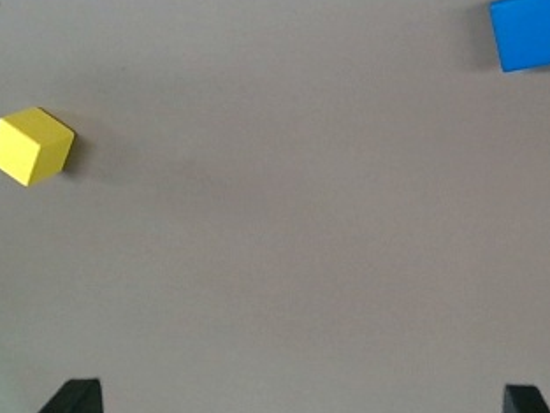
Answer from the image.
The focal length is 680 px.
* **depth to point column 289, row 217:** 24.3 inches
* **point column 399, row 246 z-depth:** 23.0 inches
* **point column 373, row 361 depth (from camera):** 25.1 inches
* **depth to point column 173, row 384:** 29.4 inches
* **depth reading for point column 37, row 171:** 26.2 inches
* **point column 74, row 208 distance from viewpoint:** 28.2 inches
